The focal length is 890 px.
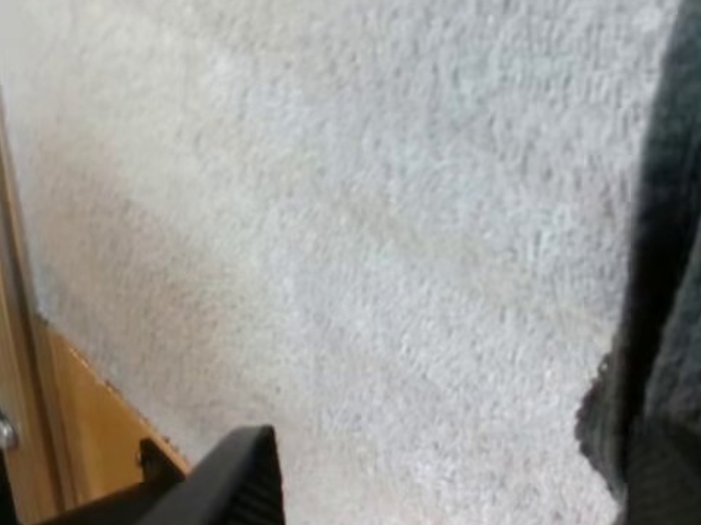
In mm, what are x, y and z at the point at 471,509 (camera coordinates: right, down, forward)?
(31, 62, 222)

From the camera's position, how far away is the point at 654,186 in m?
0.156

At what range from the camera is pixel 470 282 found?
0.666 feet

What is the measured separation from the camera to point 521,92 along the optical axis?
176mm

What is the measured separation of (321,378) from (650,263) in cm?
13.0

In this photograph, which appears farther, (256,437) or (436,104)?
(436,104)

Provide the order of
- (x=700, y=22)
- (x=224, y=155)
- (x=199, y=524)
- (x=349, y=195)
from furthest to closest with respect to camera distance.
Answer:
(x=224, y=155), (x=349, y=195), (x=700, y=22), (x=199, y=524)

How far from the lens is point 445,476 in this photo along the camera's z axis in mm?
227

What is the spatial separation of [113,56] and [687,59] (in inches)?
9.32

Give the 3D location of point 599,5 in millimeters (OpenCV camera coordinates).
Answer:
(44, -45, 157)

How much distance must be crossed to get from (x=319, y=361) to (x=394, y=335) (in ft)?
0.136

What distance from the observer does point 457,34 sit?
18.7 centimetres

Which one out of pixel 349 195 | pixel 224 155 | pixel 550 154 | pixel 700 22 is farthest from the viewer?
pixel 224 155

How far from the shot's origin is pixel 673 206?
155mm

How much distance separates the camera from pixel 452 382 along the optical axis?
21.7cm

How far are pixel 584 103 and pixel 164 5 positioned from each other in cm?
16.7

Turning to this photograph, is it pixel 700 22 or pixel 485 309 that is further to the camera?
pixel 485 309

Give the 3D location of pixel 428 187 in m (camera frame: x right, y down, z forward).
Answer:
(0.018, -0.017, 0.206)

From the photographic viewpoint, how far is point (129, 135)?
339 mm

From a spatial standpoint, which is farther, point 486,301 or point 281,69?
point 281,69

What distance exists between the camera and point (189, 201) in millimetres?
313

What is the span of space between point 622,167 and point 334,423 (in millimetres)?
136

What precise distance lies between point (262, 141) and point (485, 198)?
0.091 metres
